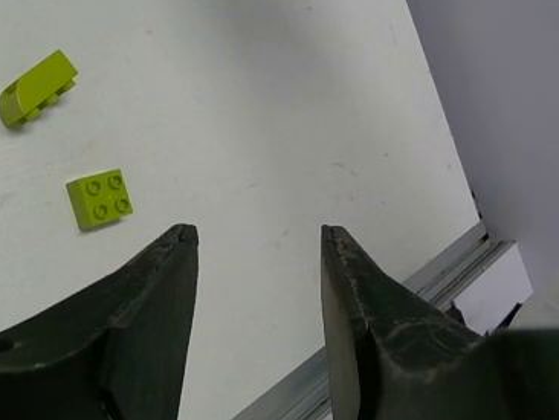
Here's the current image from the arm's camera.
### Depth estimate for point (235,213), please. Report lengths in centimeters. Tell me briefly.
The range from the camera to point (235,213) is 49.1 centimeters.

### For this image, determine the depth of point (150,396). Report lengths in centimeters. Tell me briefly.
From the viewpoint of this photo, point (150,396) is 10.3 centimeters away.

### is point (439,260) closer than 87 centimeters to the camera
yes

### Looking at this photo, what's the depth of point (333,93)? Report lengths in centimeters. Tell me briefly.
Point (333,93) appears at a camera distance of 60.2 centimeters.

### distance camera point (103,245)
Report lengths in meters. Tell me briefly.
The estimated depth of point (103,245) from the camera is 0.407 meters.

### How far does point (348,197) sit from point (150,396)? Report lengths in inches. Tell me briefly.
The Euclidean distance from point (150,396) to point (348,197) measures 19.7 inches.

